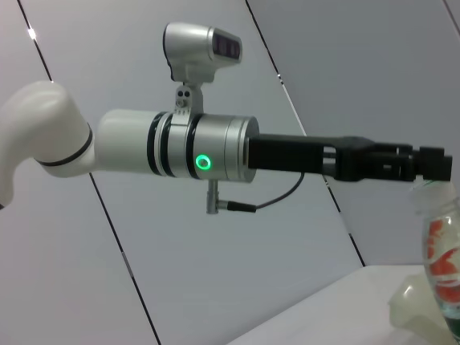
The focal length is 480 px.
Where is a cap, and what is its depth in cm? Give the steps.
Location: (428, 194)
Endpoints: (427, 181), (438, 207)
Span in pixels = √((438 - 427)² + (207 - 181)²) = 28 px
Physical span ≈ 2.1 cm
Distance = focal length · physical span / span in pixels = 480 · 2.1 / 28 = 36.0 cm
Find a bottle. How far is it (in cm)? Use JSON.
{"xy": [456, 250], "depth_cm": 34.8}
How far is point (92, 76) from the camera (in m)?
0.87
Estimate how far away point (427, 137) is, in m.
0.69
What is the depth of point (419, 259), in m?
0.79
